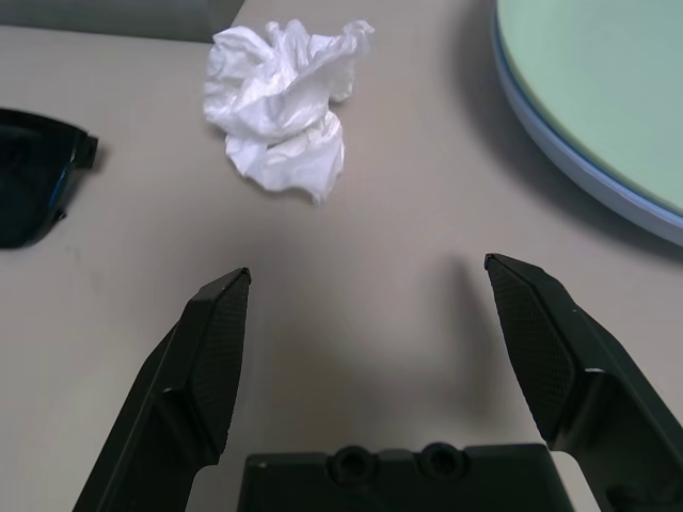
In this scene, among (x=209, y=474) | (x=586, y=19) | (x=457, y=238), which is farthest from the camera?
(x=586, y=19)

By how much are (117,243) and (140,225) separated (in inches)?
0.43

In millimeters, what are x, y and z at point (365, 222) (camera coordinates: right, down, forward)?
(11, -13, 163)

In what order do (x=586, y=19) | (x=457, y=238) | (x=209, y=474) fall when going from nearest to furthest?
(x=209, y=474), (x=457, y=238), (x=586, y=19)

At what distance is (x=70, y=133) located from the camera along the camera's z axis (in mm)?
168

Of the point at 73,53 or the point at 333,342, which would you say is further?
the point at 73,53

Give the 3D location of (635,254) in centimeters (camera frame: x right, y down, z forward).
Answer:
(10.9, 0.0, 15.2)

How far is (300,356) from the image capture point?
14.0 centimetres

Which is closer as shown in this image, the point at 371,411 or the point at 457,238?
the point at 371,411

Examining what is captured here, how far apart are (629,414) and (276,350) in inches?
3.94

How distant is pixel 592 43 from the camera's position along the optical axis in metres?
0.18

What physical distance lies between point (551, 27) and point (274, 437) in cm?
20.1

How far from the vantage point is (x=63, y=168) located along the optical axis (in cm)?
16.5

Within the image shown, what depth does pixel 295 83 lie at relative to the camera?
0.516 feet

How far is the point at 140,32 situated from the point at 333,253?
6.43 inches

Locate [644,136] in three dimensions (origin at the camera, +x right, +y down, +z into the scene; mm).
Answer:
(120, -47, 162)

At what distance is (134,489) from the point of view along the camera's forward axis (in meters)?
0.07

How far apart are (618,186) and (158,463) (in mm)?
150

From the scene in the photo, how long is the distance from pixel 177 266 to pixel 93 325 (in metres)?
0.04

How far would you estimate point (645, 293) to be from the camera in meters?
0.14

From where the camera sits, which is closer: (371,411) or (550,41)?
(371,411)

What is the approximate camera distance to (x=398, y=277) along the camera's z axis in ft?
0.50

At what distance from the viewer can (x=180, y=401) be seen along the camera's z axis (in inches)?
3.23
